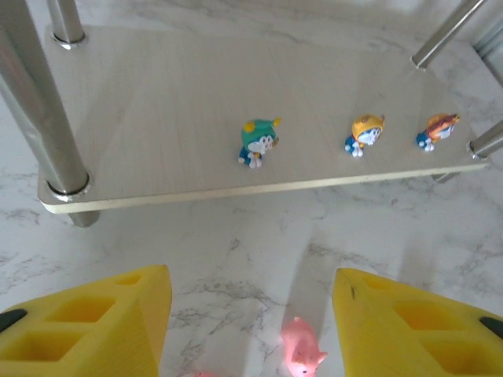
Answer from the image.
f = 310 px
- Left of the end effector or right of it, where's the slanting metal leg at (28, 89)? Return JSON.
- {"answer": "left"}
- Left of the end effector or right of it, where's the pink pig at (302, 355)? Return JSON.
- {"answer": "right"}
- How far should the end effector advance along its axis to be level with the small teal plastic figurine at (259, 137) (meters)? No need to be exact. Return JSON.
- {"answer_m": 0.17}
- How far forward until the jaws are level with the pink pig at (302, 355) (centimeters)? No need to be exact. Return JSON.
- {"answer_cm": 8}
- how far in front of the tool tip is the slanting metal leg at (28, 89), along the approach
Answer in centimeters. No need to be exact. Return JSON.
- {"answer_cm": 7}
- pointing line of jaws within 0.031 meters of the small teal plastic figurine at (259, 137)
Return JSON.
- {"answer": true}
